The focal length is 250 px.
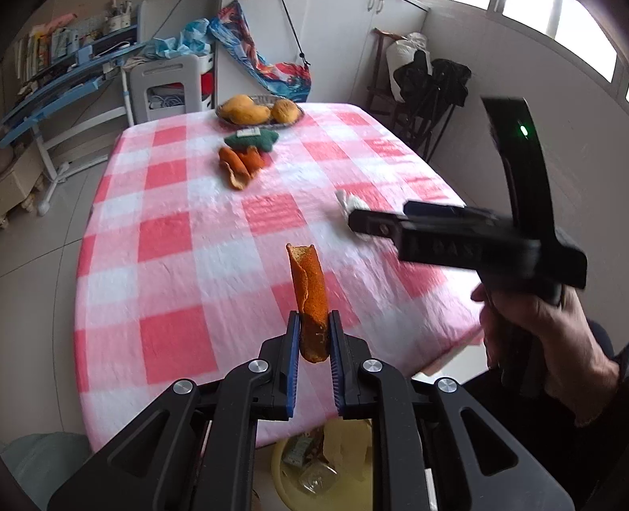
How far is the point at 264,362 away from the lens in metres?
0.080

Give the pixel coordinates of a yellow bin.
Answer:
(284, 472)

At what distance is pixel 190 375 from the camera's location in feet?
0.456

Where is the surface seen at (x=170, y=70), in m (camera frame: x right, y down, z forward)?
(-0.610, -0.791, 0.691)

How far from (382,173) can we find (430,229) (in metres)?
0.240

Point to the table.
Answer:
(168,240)

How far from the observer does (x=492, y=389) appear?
0.137 m

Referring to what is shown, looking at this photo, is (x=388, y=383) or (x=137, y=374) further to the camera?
(x=137, y=374)

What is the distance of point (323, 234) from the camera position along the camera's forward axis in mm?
239

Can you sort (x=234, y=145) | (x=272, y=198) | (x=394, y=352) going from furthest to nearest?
(x=234, y=145)
(x=272, y=198)
(x=394, y=352)

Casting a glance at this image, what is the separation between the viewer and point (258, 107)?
335 millimetres

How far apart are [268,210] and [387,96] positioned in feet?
4.248

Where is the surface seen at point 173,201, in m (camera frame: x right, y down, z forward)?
(-0.152, -0.059, 0.232)

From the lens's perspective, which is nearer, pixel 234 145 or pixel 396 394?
pixel 396 394

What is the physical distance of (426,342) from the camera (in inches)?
7.27

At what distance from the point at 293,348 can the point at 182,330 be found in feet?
0.368

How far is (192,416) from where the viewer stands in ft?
0.196

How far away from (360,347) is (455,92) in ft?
4.008

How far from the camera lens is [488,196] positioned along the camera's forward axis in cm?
108.5
